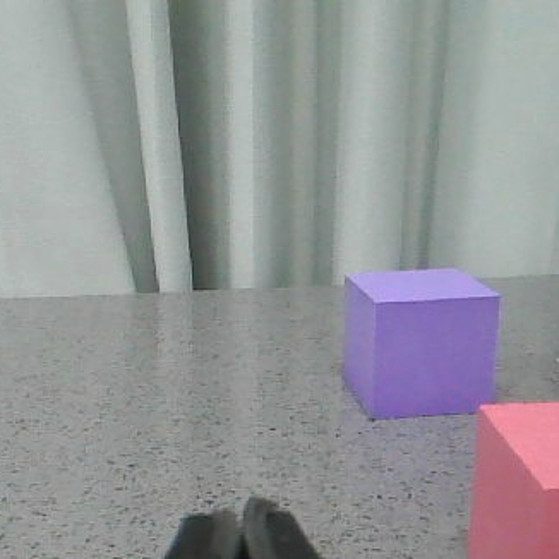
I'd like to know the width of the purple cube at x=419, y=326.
About 3.0 inches
